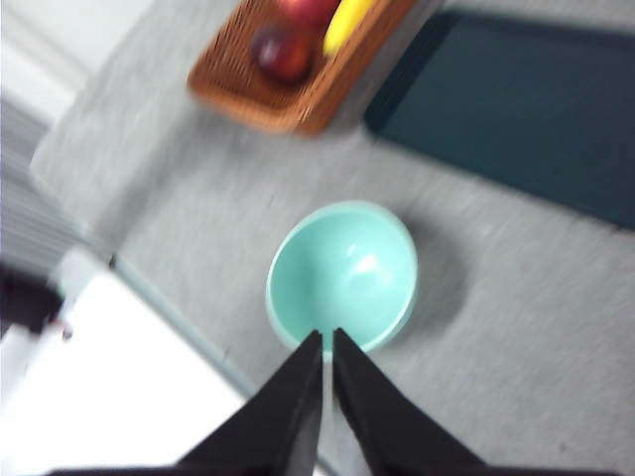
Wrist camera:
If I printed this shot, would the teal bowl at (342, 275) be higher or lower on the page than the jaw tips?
higher
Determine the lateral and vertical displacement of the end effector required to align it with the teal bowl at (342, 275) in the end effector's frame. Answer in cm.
1.5 cm to the right, then 9.9 cm down
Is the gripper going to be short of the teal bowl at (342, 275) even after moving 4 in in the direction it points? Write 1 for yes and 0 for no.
1
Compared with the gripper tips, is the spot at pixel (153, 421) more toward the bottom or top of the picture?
bottom
